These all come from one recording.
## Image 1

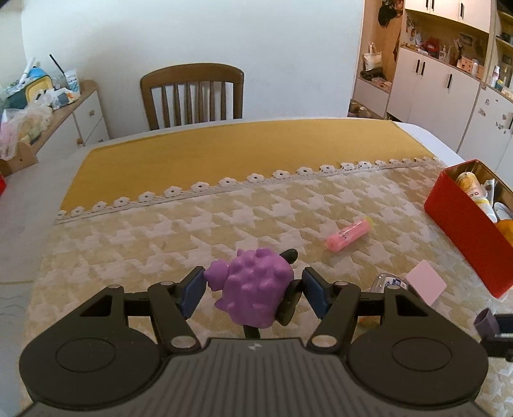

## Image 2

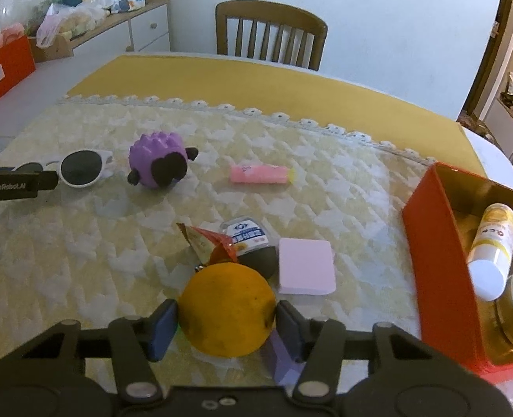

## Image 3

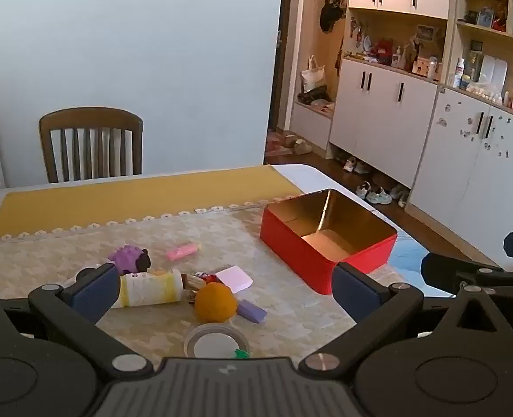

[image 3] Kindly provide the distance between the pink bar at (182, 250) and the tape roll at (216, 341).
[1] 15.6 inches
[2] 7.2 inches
2
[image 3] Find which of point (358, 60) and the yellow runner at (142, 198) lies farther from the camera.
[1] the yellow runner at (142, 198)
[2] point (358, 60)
2
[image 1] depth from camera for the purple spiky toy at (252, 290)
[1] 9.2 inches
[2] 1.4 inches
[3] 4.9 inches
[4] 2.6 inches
3
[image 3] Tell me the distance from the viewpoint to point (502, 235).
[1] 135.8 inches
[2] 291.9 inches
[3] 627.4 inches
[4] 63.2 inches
4
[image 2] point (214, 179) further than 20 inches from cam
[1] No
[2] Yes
1
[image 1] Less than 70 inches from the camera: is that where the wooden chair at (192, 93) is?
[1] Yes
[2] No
1
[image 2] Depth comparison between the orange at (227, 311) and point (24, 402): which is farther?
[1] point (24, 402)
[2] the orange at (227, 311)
2
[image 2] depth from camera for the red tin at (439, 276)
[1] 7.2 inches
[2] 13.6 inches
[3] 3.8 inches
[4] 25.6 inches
1
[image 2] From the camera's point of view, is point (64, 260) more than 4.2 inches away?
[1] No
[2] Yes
2
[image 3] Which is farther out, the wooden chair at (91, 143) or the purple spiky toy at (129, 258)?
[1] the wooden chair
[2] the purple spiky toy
1
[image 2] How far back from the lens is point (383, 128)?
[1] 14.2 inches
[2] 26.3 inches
1
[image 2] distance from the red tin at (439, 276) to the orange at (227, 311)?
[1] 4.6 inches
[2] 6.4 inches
2
